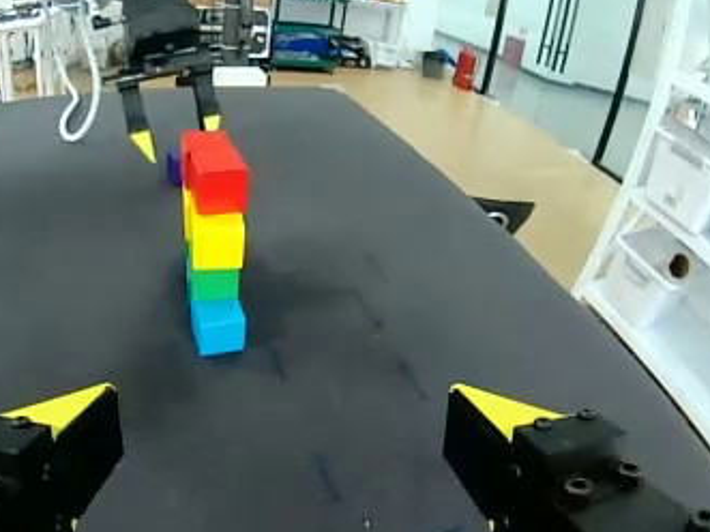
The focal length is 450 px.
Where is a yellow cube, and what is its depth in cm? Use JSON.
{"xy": [215, 237], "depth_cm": 25.8}
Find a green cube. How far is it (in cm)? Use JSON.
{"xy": [211, 286], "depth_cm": 28.0}
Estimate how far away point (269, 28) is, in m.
3.950
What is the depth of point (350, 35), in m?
4.648
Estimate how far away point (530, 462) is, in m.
0.067
